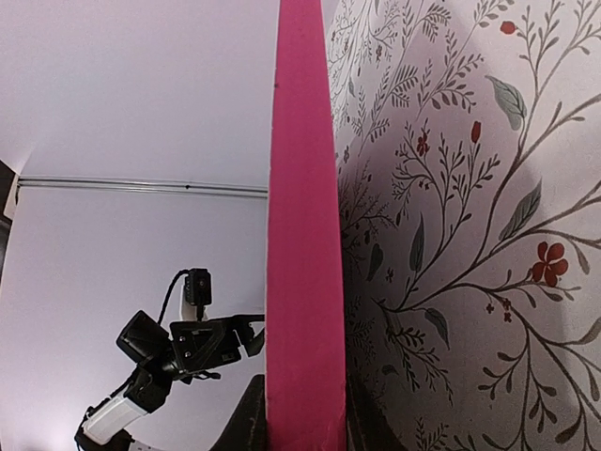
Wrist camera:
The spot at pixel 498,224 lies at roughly 4.4 inches from the camera.
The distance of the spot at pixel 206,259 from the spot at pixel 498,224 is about 35.0 inches.
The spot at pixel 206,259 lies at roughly 36.1 inches from the camera.
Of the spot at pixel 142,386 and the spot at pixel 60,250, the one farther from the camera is the spot at pixel 60,250.
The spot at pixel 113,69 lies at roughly 19.1 inches from the camera.
